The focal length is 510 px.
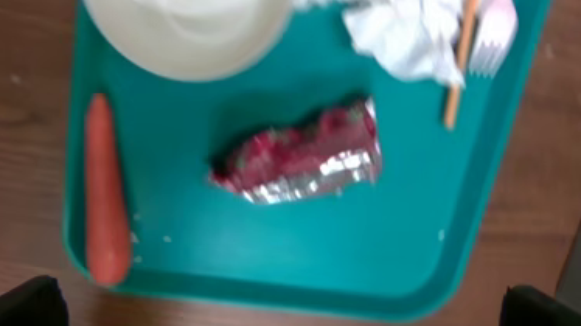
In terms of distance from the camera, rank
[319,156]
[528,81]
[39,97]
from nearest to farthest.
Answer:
[319,156] → [39,97] → [528,81]

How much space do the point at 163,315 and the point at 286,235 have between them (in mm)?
120

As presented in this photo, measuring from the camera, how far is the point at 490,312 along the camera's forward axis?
440 millimetres

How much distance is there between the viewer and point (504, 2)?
33.4 centimetres

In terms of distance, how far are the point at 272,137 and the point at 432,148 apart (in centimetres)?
12.8

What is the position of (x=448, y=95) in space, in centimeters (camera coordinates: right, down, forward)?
(11.4, -4.9, 36.2)

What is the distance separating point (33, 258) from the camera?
0.381m

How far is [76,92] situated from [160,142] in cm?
6.5

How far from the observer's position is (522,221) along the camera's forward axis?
1.350ft

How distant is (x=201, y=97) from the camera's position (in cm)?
34.6

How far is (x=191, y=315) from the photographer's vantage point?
412mm

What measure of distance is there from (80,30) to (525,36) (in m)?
0.297

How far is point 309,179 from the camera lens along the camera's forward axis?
0.330 metres

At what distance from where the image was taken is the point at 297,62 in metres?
0.344

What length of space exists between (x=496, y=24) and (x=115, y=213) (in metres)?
0.290

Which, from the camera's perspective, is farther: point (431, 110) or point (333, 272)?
point (333, 272)

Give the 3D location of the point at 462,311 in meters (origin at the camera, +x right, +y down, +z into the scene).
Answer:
(0.145, 0.125, 0.437)

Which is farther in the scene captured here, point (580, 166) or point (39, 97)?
point (580, 166)

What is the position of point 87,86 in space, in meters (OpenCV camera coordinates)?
(-0.134, -0.051, 0.330)

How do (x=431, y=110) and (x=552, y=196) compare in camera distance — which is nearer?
(x=431, y=110)

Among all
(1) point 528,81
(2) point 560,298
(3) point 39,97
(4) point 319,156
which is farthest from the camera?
(2) point 560,298

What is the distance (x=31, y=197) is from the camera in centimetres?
36.4
